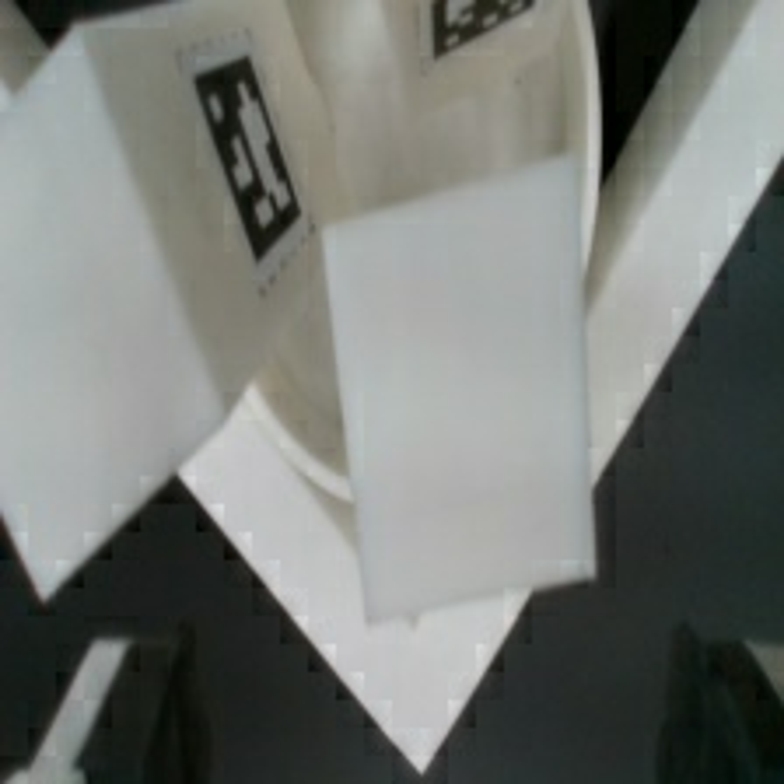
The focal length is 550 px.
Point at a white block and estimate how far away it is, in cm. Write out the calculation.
Pixel: (460, 313)
Edges: (345, 402), (581, 376)
Size in the image = sqrt((581 - 345)**2 + (402 - 376)**2) = 237 px
True size ~ 3.4 cm
Depth = focal length * true size / size in the image = 550 * 3.4 / 237 = 7.9 cm
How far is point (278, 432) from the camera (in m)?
0.146
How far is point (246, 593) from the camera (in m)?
0.188
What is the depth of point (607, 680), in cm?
19.4
